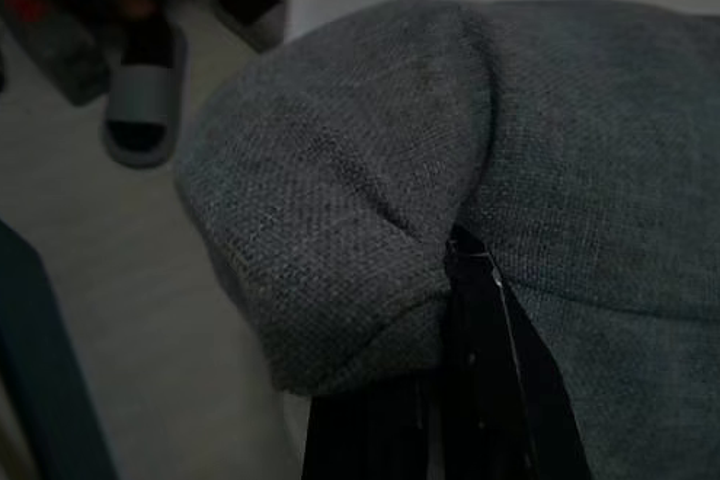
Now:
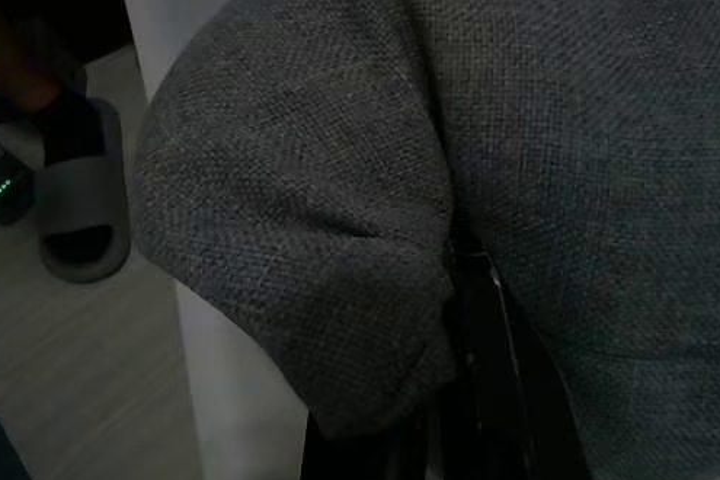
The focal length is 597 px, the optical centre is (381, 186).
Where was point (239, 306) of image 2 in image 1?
on the gripper
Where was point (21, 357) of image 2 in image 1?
[66, 211]
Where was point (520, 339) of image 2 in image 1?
on the gripper
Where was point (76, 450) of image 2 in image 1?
[97, 291]
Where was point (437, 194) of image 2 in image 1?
moved
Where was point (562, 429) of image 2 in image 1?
on the gripper
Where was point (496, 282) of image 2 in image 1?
on the gripper
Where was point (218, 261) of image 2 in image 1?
on the gripper
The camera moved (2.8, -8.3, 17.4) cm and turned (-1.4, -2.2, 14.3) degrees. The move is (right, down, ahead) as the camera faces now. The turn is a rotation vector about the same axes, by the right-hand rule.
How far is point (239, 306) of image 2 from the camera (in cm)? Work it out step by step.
Match in image 1: it moves with the camera, so can't triangulate
Depth by eye: about 6.3 cm
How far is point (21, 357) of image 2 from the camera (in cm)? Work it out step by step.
Match in image 1: (66, 211)
Lens distortion: small
Without the rotation = (66, 211) rotated by (1.4, 2.2, -14.3) degrees = (109, 269)
Shift in x = 109 - 21 = 88 px
Pixels from centre = 109 - 381 = -272 px
Depth = (focal length * move right - pixels from centre * move ahead) / shift = (597 * 2.8 - (-272) * 17.4) / 88 = (1671.6 - (-4732.8)) / 88 = 6404.4 / 88 = 72.8 cm
